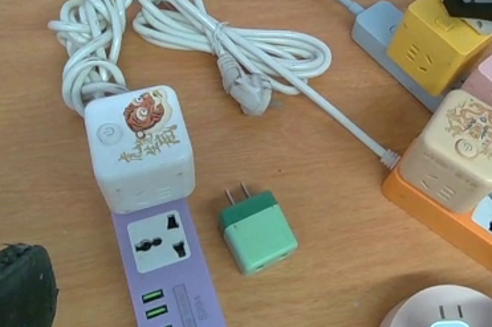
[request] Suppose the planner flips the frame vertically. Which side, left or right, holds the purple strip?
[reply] left
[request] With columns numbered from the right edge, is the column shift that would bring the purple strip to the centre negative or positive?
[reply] negative
